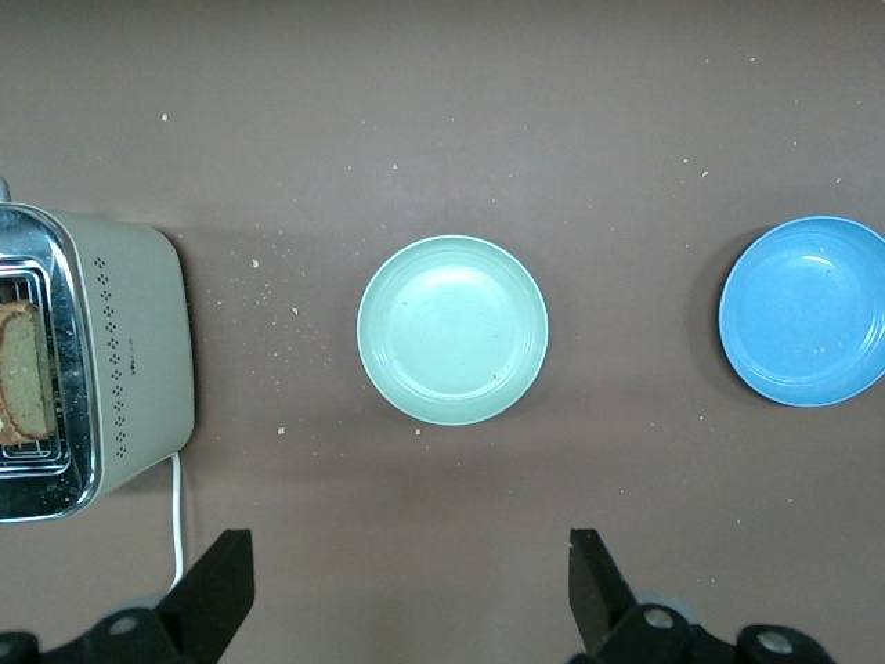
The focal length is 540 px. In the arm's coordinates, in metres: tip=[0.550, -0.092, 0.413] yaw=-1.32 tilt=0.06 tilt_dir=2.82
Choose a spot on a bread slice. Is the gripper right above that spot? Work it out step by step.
Bread slice: at (25, 383)
Spot straight below the gripper: (449, 343)
Gap right in the image ≈ -0.308 m
Gap up in the image ≈ 0.004 m
Image right, in the arm's axes = (cos(yaw), sin(yaw)) = (cos(-1.32), sin(-1.32)) = (0.248, -0.969)
Image up, in the arm's axes = (-sin(yaw), cos(yaw)) = (0.969, 0.248)
Move = gap right · image right + gap up · image up = -0.308 · (0.248, -0.969) + 0.004 · (0.969, 0.248) = (-0.073, 0.299) m
New position = tip + move = (0.550, -0.092) + (-0.073, 0.299) = (0.477, 0.207) m
Length of the move = √((-0.073)² + 0.299²) = 0.308 m
Lined up (within 0.02 m)? 0.308 ≥ 0.02, so no
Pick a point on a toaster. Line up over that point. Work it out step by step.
Toaster: at (103, 282)
Spot straight below the gripper: (449, 343)
Gap right in the image ≈ -0.277 m
Gap up in the image ≈ 0.075 m
Image right, in the arm's axes = (cos(yaw), sin(yaw)) = (cos(-1.32), sin(-1.32)) = (0.248, -0.969)
Image up, in the arm's axes = (-sin(yaw), cos(yaw)) = (0.969, 0.248)
Move = gap right · image right + gap up · image up = -0.277 · (0.248, -0.969) + 0.075 · (0.969, 0.248) = (0.004, 0.287) m
New position = tip + move = (0.550, -0.092) + (0.004, 0.287) = (0.554, 0.195) m
Length of the move = √(0.004² + 0.287²) = 0.287 m
Lined up already (within 0.02 m)? 0.287 ≥ 0.02, so no
